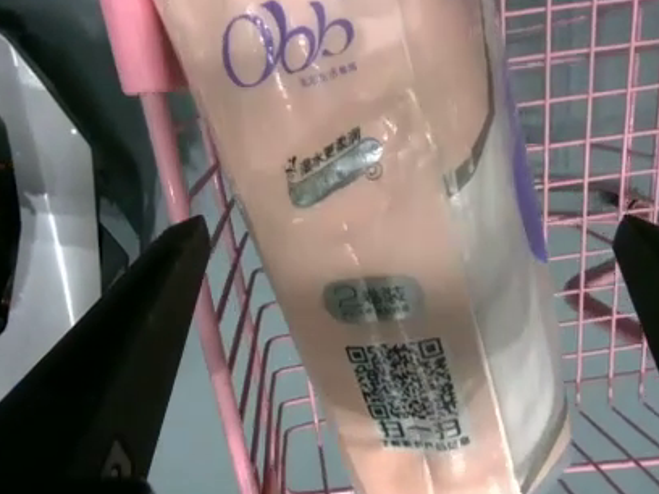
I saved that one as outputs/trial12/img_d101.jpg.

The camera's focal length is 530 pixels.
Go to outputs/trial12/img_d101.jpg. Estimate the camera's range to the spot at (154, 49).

0.14 metres

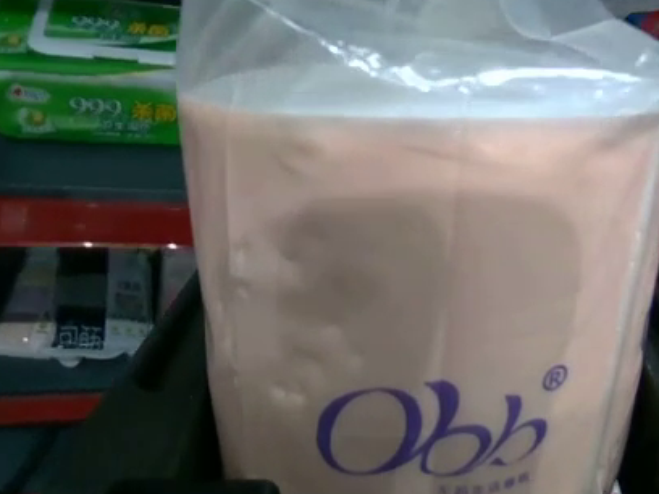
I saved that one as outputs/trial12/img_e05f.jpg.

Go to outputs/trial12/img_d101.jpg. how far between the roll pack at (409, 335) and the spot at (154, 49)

0.10 metres

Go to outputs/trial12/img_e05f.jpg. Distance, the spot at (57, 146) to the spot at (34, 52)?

0.07 metres

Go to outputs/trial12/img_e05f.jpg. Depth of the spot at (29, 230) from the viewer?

0.42 metres

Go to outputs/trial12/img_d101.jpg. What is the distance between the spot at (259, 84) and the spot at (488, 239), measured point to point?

0.07 metres

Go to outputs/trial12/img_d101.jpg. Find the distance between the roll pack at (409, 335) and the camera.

0.14 metres

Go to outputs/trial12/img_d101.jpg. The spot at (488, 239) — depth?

0.14 metres

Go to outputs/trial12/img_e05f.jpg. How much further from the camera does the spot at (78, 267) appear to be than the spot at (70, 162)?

0.35 metres

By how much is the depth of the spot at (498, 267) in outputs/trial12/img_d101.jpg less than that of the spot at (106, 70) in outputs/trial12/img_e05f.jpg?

0.26 metres

